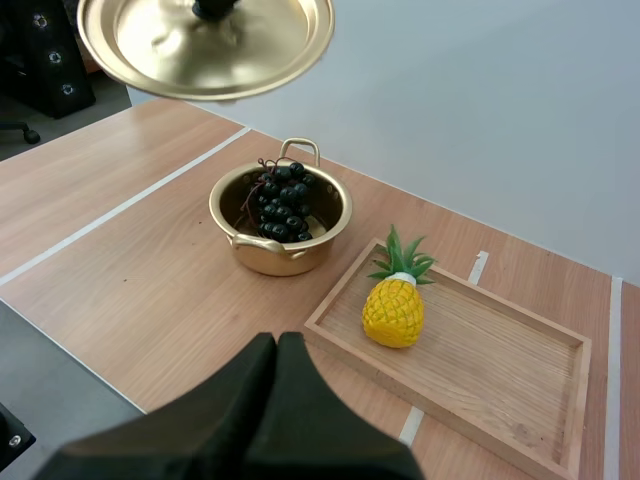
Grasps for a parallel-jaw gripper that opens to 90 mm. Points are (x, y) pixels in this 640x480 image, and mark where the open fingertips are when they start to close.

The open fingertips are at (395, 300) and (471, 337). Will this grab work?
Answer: No

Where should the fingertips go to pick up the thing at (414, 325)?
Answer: [[356, 278], [425, 298]]

